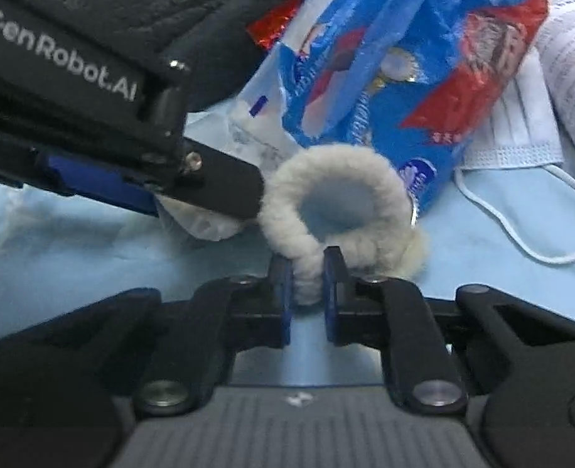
estimated depth of the spot at <208, 171>:
14.2 centimetres
direct distance the spot at <357, 254>–the spot at <208, 171>:
5.5 centimetres
distance camera to the spot at <497, 66>:
18.6 centimetres
range to the spot at <357, 254>:
15.2 centimetres
the spot at <393, 202> depth (from camera):
14.8 centimetres
the spot at <426, 92> distance to camera:
18.2 centimetres
the spot at <373, 10> depth estimate:
16.6 centimetres
the spot at <574, 59> distance from viewpoint:
19.5 centimetres
